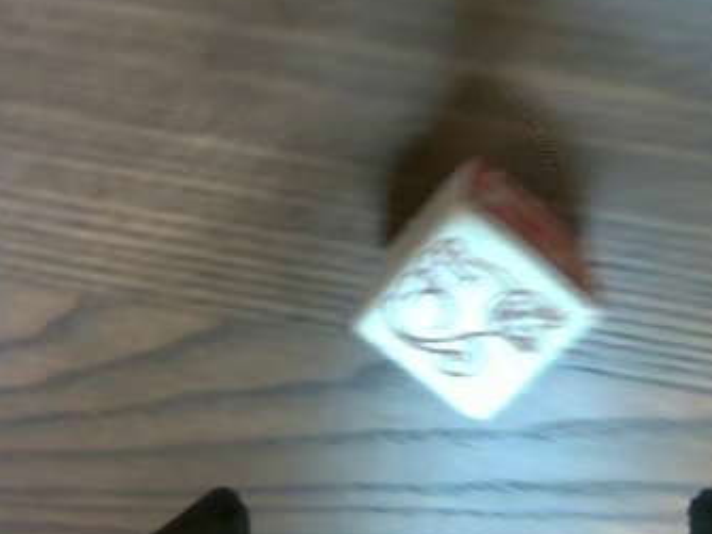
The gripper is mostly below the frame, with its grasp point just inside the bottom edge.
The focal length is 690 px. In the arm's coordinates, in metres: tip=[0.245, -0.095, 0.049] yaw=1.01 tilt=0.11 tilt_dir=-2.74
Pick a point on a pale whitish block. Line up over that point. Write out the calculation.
Pale whitish block: at (481, 307)
Going straight down, the gripper lands at: (468, 412)
Offset right in the picture ≈ 0.002 m
Offset up in the picture ≈ 0.021 m
Picture right, in the arm's axes = (cos(yaw), sin(yaw)) = (cos(1.01), sin(1.01)) = (0.532, 0.847)
Picture up, in the arm's axes = (-sin(yaw), cos(yaw)) = (-0.847, 0.532)
Move = offset right * picture right + offset up * picture up = 0.002 * (0.532, 0.847) + 0.021 * (-0.847, 0.532) = (-0.017, 0.013) m
Target = tip + move = (0.245, -0.095) + (-0.017, 0.013) = (0.228, -0.082) m
Distance to move = sqrt((-0.017)^2 + 0.013^2) = 0.021 m
Lined up before moving (within 0.02 m)? 0.021 >= 0.02, so no
